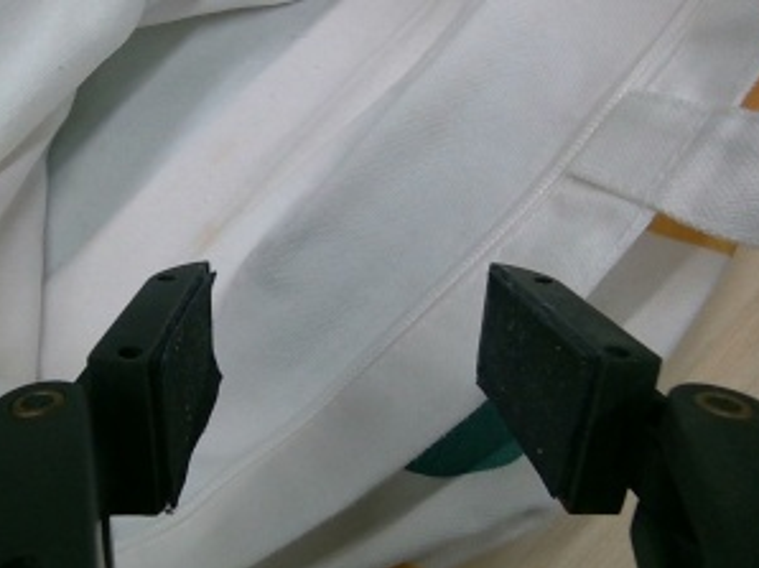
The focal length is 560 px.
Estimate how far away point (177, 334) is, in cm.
8.3
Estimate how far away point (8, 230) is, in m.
0.179
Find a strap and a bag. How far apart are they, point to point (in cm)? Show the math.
Strap: pixel (742, 171), depth ≈ 10.3 cm
Bag: pixel (352, 146), depth ≈ 15.2 cm
Offset across the image ≈ 7.2 cm
Depth offset = 15.2 − 10.3 = 4.9 cm
Straight-line distance = √(offset across the image² + depth offset²) = √(7.2² + 4.9²) = 8.7 cm
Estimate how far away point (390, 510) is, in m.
0.125
